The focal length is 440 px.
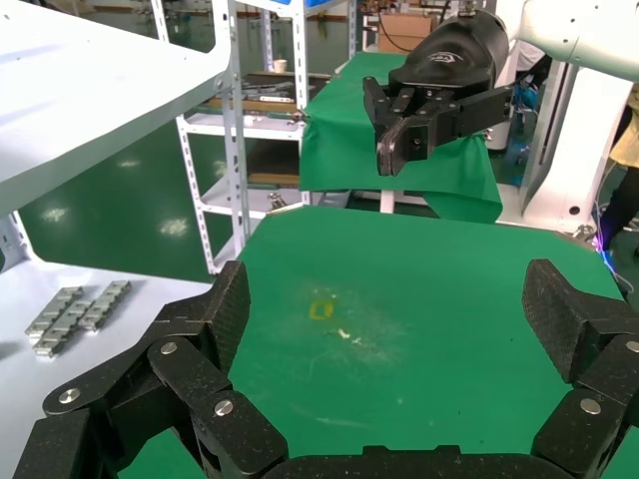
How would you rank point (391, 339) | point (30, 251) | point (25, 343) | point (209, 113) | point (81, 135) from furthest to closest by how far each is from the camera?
point (209, 113), point (30, 251), point (25, 343), point (391, 339), point (81, 135)

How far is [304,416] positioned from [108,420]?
1.297 feet

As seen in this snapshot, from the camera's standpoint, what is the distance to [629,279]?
2189 millimetres

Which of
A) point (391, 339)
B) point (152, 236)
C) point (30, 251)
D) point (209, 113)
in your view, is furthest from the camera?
point (152, 236)

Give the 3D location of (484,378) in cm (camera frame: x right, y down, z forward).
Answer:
(19.8, 16.7, 50.2)

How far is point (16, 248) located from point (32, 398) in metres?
0.386

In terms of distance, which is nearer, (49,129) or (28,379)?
(49,129)

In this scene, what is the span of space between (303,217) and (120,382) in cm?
72.2

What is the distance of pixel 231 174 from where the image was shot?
2.284 ft

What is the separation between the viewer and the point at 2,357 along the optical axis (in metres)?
0.690

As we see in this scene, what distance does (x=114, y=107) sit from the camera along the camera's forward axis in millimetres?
443

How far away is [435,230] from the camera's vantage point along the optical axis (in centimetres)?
78.3

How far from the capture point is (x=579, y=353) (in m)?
0.115

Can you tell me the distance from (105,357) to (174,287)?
17.7 cm

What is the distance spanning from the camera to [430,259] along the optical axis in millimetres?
708

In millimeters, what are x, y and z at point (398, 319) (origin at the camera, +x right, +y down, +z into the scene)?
(109, 110, 588)

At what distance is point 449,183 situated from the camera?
4.786 feet

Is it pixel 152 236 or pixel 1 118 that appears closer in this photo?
pixel 1 118

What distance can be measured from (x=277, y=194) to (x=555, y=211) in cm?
132.5

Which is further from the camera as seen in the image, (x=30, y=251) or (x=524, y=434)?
(x=30, y=251)

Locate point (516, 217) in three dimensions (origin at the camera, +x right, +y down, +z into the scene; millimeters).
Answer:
(1059, -121, 2252)

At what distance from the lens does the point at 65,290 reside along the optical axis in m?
0.795

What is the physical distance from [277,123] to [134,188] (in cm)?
166.0
